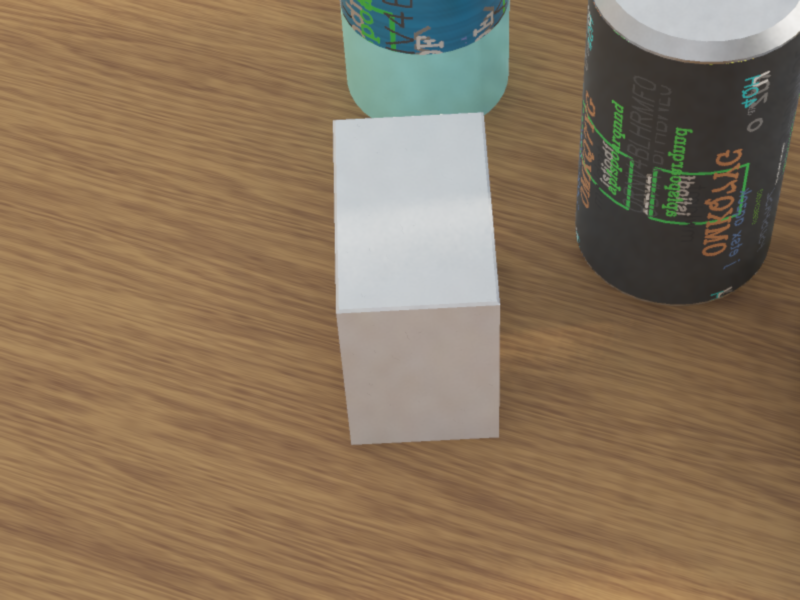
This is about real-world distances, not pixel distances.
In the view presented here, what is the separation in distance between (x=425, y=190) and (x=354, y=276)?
0.038 meters

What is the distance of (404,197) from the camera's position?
53.9 cm

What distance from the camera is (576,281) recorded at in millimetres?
607

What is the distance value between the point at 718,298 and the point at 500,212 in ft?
0.271

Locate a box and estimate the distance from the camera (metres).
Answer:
(416, 278), 0.521 metres

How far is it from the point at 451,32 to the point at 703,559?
0.647 feet

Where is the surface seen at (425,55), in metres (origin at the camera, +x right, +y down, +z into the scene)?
(0.009, -0.084, 0.619)

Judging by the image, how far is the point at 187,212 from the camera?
2.076ft

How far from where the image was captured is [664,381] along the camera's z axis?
1.908ft

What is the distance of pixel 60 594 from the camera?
1.784 ft

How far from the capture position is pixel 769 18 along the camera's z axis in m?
0.507

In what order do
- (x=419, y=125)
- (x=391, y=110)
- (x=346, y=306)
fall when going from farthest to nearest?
(x=391, y=110), (x=419, y=125), (x=346, y=306)

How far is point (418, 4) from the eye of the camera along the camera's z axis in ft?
1.969

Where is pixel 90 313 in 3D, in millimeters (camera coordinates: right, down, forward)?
(-104, 5, 608)

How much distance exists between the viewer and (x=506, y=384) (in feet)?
1.914

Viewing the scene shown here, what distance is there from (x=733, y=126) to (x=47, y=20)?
293 mm

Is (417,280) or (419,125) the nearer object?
(417,280)

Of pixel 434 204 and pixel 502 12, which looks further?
pixel 502 12
